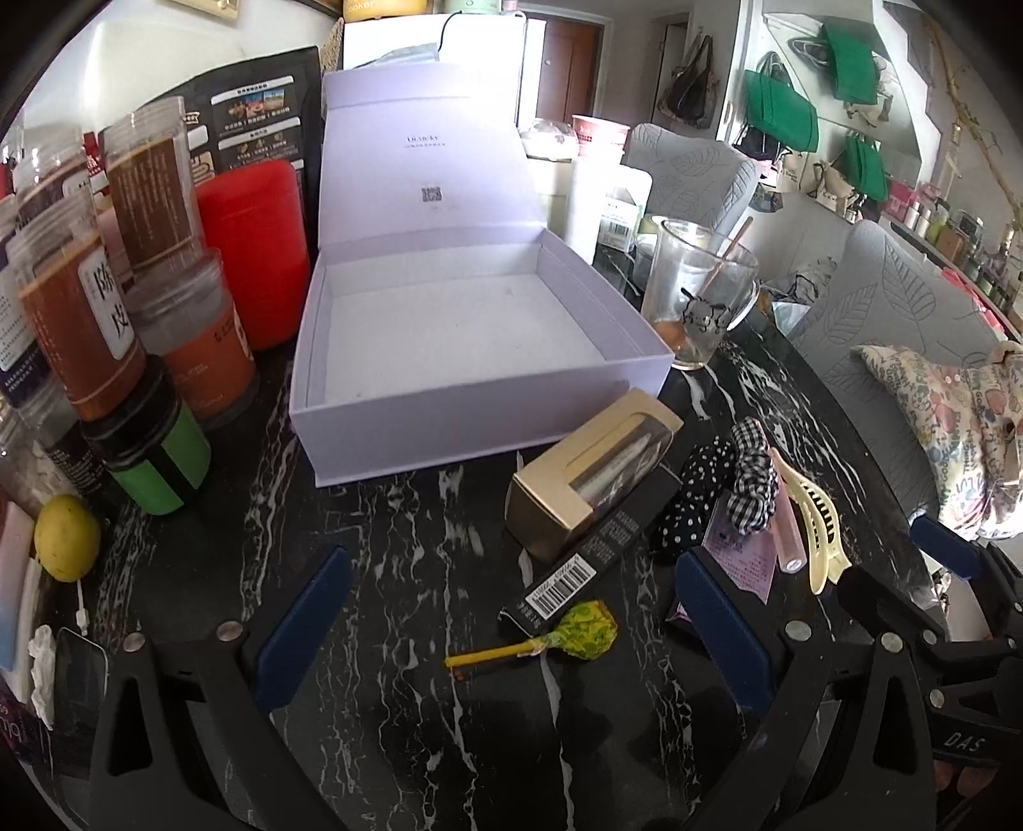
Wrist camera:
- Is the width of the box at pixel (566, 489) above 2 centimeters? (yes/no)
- Yes
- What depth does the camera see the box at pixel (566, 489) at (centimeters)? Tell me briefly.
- Close to 16.7 centimeters.
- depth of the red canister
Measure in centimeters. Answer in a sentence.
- That's 19.8 centimeters.
